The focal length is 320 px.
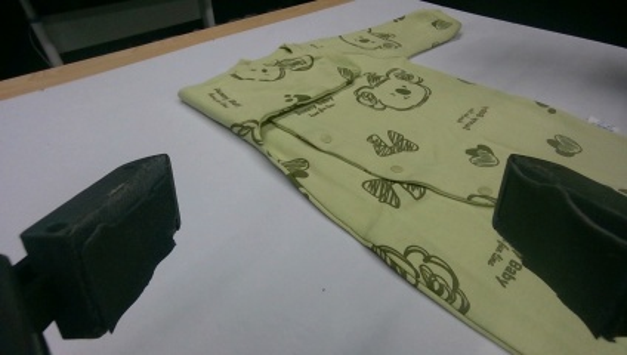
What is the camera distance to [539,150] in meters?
0.27

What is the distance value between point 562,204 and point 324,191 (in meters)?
0.16

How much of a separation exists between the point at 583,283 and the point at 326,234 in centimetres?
14.4

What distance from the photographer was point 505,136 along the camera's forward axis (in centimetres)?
27.9

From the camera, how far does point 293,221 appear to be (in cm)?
20.7

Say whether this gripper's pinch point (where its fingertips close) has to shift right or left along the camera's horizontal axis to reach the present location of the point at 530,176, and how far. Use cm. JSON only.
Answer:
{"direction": "right", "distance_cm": 4.6}

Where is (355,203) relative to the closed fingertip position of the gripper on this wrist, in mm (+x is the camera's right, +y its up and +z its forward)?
(23, -22, 108)

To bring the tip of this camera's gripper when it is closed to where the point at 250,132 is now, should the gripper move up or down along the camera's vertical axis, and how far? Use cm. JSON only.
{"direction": "up", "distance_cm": 3.2}

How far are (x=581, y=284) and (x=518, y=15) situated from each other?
2.176 ft

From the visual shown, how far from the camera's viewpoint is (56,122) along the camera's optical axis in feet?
0.91

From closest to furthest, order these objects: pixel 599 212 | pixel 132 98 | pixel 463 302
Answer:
pixel 599 212 → pixel 463 302 → pixel 132 98

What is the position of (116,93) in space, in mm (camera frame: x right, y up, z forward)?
(-197, 84, 318)

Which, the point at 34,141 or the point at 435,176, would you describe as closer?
the point at 435,176

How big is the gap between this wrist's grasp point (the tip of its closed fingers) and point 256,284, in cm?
9.8

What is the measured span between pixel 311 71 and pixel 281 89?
56 millimetres

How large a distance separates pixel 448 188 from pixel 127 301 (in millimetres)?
209

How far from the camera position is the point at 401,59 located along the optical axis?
1.266 feet

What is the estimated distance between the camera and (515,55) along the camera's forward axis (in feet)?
1.37

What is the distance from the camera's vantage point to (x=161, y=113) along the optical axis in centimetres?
29.3

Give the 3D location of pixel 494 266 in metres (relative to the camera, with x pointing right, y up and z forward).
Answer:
(0.104, -0.051, 0.183)

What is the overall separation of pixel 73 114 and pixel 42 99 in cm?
4.9

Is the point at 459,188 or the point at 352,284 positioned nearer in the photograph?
the point at 352,284

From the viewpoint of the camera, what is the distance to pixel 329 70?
1.128ft

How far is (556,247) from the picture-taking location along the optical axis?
0.226 feet

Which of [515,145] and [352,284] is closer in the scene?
[352,284]

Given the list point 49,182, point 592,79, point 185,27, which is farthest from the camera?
point 185,27

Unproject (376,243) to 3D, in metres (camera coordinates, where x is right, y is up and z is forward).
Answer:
(0.037, -0.039, 0.192)
